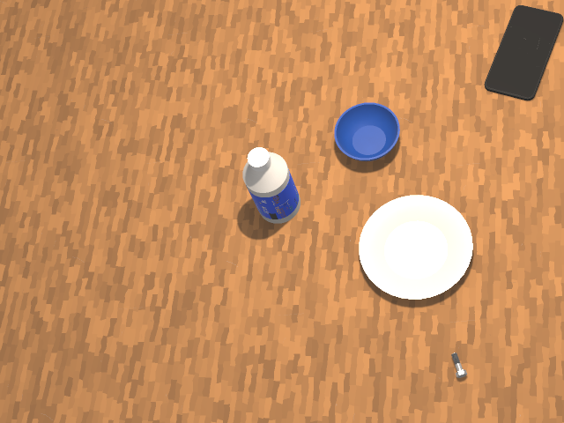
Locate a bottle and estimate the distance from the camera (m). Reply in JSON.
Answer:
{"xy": [271, 186], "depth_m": 1.383}

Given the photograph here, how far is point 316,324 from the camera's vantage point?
1401 millimetres

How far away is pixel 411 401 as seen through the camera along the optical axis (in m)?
1.330

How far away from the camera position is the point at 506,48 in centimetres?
152.0

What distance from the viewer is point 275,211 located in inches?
56.68

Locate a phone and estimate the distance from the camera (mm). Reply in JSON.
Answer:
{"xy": [523, 52], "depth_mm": 1511}

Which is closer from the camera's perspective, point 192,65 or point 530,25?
point 530,25

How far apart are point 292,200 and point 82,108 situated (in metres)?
0.415

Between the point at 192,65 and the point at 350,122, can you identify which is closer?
the point at 350,122

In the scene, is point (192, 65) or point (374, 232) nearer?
point (374, 232)

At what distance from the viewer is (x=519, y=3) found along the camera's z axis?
1.559 metres

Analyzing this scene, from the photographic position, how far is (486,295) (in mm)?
1371

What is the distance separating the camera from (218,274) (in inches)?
57.56

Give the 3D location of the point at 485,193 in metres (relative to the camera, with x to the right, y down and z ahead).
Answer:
(0.288, -0.026, 1.436)

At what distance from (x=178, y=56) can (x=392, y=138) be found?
1.284 feet

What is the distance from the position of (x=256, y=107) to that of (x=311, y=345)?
1.299ft

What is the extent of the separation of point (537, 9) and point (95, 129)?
70.9 cm

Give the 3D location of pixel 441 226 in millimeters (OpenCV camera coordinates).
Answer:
(224, 22, 1419)

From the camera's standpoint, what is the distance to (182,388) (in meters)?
1.399
